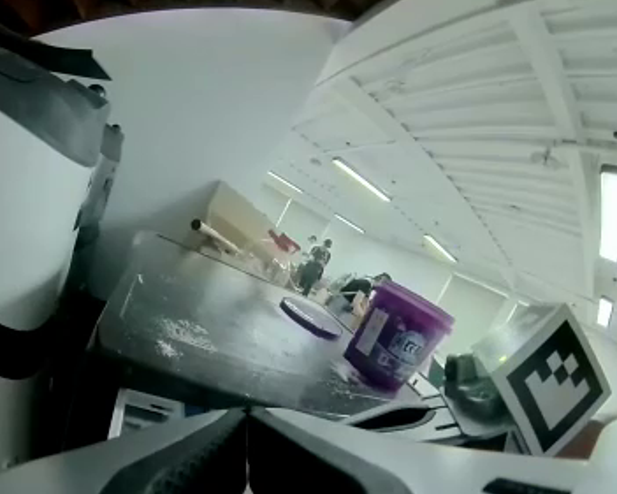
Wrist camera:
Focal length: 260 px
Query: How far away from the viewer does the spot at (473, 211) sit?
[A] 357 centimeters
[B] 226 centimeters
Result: A
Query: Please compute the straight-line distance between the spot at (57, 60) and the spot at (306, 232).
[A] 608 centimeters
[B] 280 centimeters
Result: A
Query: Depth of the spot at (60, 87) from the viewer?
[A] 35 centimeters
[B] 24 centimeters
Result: B
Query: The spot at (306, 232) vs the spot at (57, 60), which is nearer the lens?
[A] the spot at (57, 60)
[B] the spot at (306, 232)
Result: A
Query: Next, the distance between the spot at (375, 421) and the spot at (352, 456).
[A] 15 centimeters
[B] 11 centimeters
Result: A
